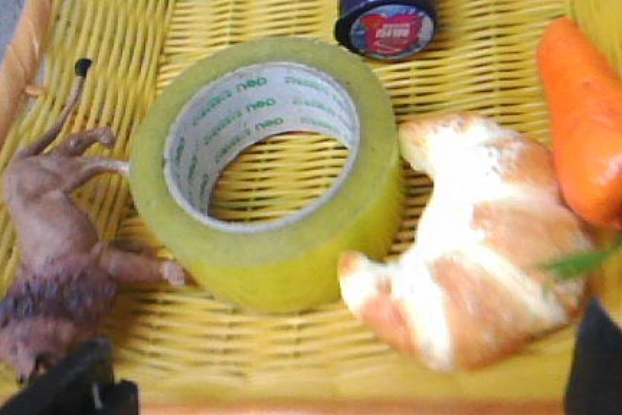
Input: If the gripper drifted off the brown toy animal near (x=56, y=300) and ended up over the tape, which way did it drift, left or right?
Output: right
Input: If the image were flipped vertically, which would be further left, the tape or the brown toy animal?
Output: the brown toy animal
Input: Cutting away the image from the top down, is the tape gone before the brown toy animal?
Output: yes
